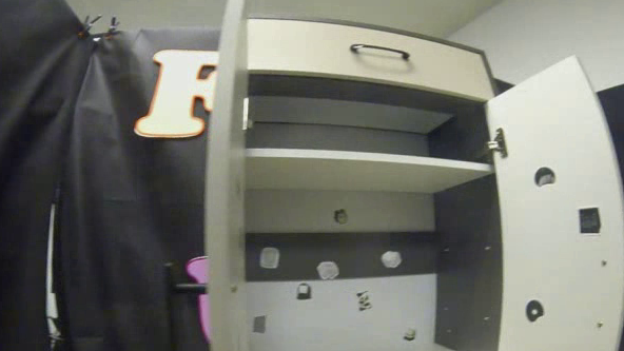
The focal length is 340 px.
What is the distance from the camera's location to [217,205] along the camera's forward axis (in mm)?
218

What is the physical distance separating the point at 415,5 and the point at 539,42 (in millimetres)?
943

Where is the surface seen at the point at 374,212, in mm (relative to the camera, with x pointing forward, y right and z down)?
(834, 158, 103)

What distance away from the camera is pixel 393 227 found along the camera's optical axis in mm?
832

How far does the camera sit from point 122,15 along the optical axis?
2039 millimetres

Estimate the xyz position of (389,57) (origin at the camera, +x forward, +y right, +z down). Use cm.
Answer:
(62.7, 15.2, -27.3)

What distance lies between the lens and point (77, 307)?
0.636m

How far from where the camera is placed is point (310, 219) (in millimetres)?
792

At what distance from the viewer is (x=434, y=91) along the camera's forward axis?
634 mm

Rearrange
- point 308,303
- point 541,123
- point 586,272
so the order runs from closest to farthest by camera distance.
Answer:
1. point 586,272
2. point 541,123
3. point 308,303

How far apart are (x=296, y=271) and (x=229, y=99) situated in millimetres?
592

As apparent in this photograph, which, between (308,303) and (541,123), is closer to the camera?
(541,123)

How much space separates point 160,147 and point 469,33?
2605 millimetres

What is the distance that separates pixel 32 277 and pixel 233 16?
0.763 metres

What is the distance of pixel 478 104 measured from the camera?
0.675 meters

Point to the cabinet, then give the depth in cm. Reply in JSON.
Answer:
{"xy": [358, 202], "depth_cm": 83.3}

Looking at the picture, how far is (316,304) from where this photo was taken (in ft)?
2.397
